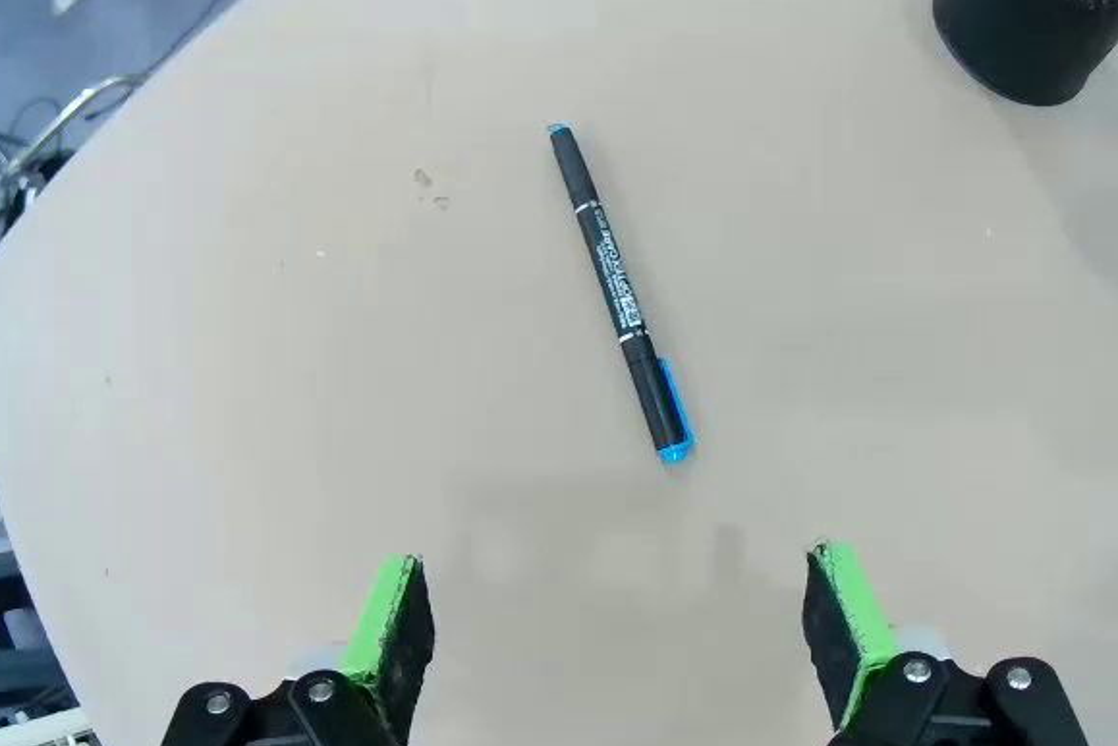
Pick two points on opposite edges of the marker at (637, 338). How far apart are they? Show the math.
Physical span: about 13.1 cm
Edge pixels: (565, 126), (679, 459)
Span in the image = sqrt((679 - 565)^2 + (459 - 126)^2) = 352 px
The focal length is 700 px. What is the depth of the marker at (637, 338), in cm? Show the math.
Depth = focal length * physical span / span in the image = 700 * 13.1 / 352 = 26.1 cm
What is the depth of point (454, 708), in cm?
24.7
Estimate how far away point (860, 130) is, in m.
0.248
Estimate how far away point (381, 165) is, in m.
0.276
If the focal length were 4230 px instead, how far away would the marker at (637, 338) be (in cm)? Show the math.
Depth = focal length * physical span / span in the image = 4230 * 13.1 / 352 = 157.4 cm
